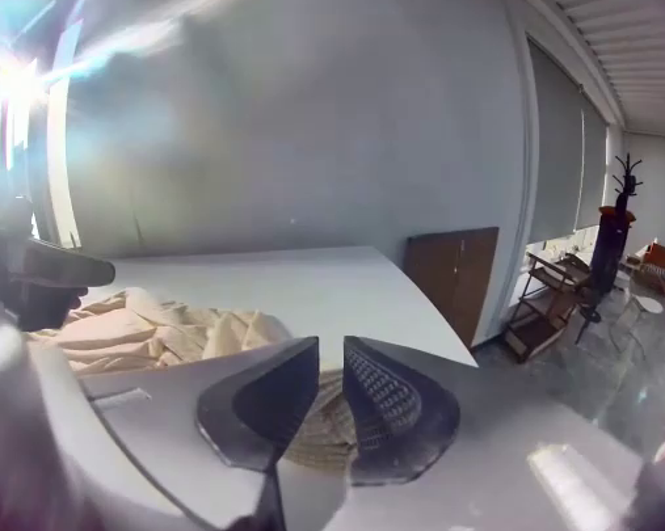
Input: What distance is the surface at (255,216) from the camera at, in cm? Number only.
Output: 64
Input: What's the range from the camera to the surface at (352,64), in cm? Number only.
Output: 48
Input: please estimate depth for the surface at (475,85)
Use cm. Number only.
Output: 57
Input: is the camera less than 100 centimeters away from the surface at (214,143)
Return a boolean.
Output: True
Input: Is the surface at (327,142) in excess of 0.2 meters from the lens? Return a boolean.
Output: True
